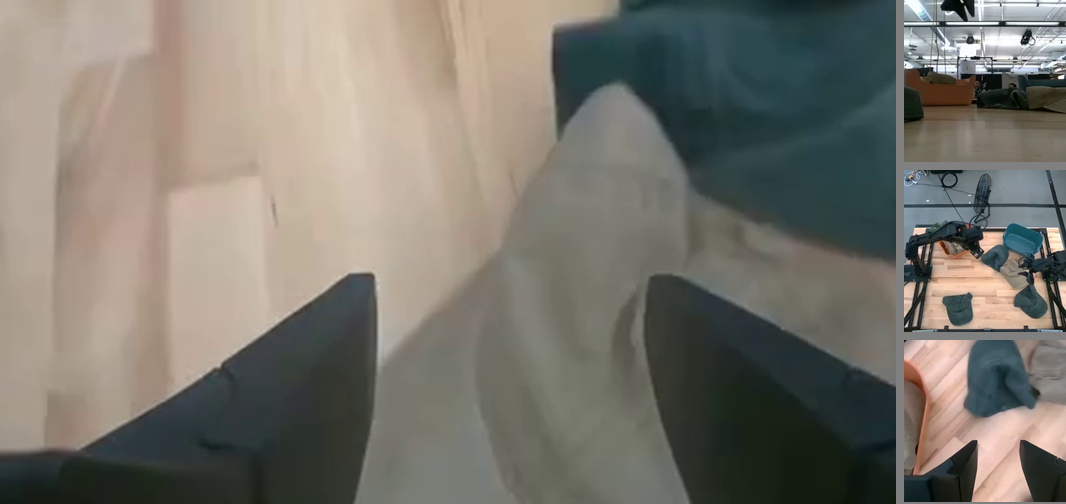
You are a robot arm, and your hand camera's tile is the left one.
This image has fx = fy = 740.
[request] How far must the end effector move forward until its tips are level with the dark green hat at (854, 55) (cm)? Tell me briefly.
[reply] It's 15.7 cm.
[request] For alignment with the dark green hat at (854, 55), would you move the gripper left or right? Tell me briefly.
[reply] Right.
